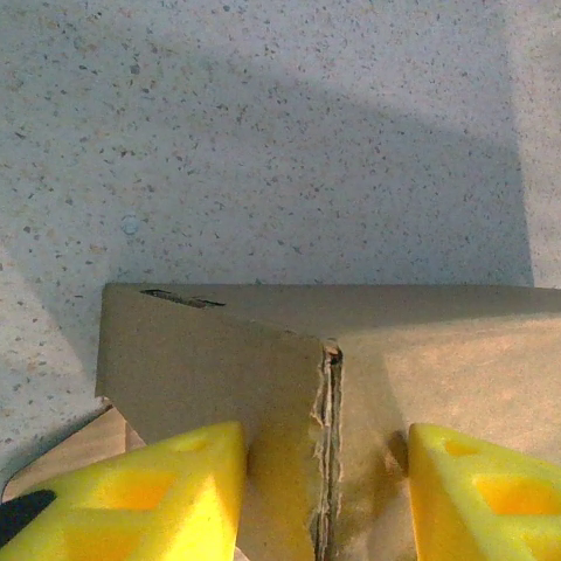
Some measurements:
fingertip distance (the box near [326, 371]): 0.02 meters
